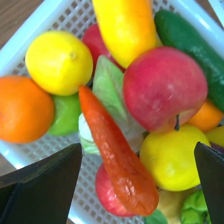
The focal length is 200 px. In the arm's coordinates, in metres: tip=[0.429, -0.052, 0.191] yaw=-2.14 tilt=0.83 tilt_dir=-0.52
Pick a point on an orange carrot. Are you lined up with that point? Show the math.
Orange carrot: at (118, 155)
Going straight down, the gripper lands at: (142, 135)
Gap right in the image: about -0.021 m
Gap up in the image: about -0.014 m
Image right, in the arm's axes = (cos(yaw), sin(yaw)) = (cos(-2.14), sin(-2.14)) = (-0.539, -0.842)
Image up, in the arm's axes = (-sin(yaw), cos(yaw)) = (0.842, -0.539)
Move = gap right * image right + gap up * image up = -0.021 * (-0.539, -0.842) + (-0.014) * (0.842, -0.539) = (0.000, 0.025) m
Goal = tip + move = (0.429, -0.052) + (0.000, 0.025) = (0.429, -0.027) m
Distance to move = sqrt(0.000^2 + 0.025^2) = 0.025 m
Lined up (within 0.02 m)? 0.025 >= 0.02, so no
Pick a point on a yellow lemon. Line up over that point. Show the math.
Yellow lemon: at (171, 158)
Going straight down, the gripper lands at: (142, 135)
Gap right in the image: about 0.030 m
Gap up in the image: about -0.017 m
Image right, in the arm's axes = (cos(yaw), sin(yaw)) = (cos(-2.14), sin(-2.14)) = (-0.539, -0.842)
Image up, in the arm's axes = (-sin(yaw), cos(yaw)) = (0.842, -0.539)
Move = gap right * image right + gap up * image up = 0.030 * (-0.539, -0.842) + (-0.017) * (0.842, -0.539) = (-0.030, -0.016) m
Goal = tip + move = (0.429, -0.052) + (-0.030, -0.016) = (0.399, -0.068) m
Distance to move = sqrt((-0.030)^2 + (-0.016)^2) = 0.034 m
Lined up to begin with (within 0.02 m)? 0.034 >= 0.02, so no
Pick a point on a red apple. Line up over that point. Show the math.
Red apple: at (165, 88)
Going straight down, the gripper lands at: (142, 135)
Gap right in the image: about 0.021 m
Gap up in the image: about 0.045 m
Image right, in the arm's axes = (cos(yaw), sin(yaw)) = (cos(-2.14), sin(-2.14)) = (-0.539, -0.842)
Image up, in the arm's axes = (-sin(yaw), cos(yaw)) = (0.842, -0.539)
Move = gap right * image right + gap up * image up = 0.021 * (-0.539, -0.842) + 0.045 * (0.842, -0.539) = (0.027, -0.042) m
Goal = tip + move = (0.429, -0.052) + (0.027, -0.042) = (0.456, -0.094) m
Distance to move = sqrt(0.027^2 + (-0.042)^2) = 0.050 m
Lined up to begin with (within 0.02 m)? 0.050 >= 0.02, so no
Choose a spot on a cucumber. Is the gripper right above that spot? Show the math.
Cucumber: at (215, 75)
Going straight down, the gripper lands at: (142, 135)
Gap right in the image: about 0.074 m
Gap up in the image: about 0.064 m
Image right, in the arm's axes = (cos(yaw), sin(yaw)) = (cos(-2.14), sin(-2.14)) = (-0.539, -0.842)
Image up, in the arm's axes = (-sin(yaw), cos(yaw)) = (0.842, -0.539)
Move = gap right * image right + gap up * image up = 0.074 * (-0.539, -0.842) + 0.064 * (0.842, -0.539) = (0.014, -0.097) m
Goal = tip + move = (0.429, -0.052) + (0.014, -0.097) = (0.443, -0.149) m
Distance to move = sqrt(0.014^2 + (-0.097)^2) = 0.098 m
Lined up (within 0.02 m)? 0.098 >= 0.02, so no
